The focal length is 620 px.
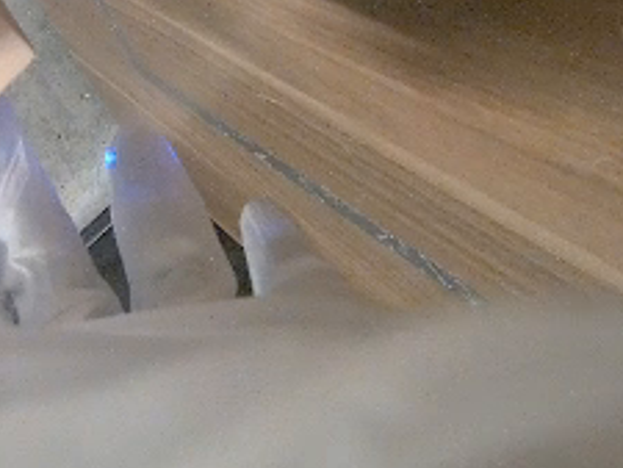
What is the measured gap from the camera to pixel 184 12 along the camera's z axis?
0.347m

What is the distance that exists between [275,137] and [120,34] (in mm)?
181

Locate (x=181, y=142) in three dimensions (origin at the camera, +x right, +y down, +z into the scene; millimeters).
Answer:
(-115, -76, 563)

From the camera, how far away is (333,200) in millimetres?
381

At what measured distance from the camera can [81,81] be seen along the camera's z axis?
0.747 m

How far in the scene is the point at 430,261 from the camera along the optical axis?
0.344 metres

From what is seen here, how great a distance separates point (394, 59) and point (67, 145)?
0.634 metres

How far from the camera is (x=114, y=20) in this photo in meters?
0.456

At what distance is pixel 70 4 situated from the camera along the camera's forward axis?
52.3 centimetres

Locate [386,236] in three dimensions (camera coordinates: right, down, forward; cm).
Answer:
(3.3, 0.2, 36.3)

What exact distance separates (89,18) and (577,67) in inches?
16.60

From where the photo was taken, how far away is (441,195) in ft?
0.940

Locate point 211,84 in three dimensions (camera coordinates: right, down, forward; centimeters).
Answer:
(-6.2, -8.6, 39.7)

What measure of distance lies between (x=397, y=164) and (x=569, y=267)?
2.81 inches

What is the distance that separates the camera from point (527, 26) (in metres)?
0.192

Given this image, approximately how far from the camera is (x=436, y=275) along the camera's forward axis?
1.155 ft
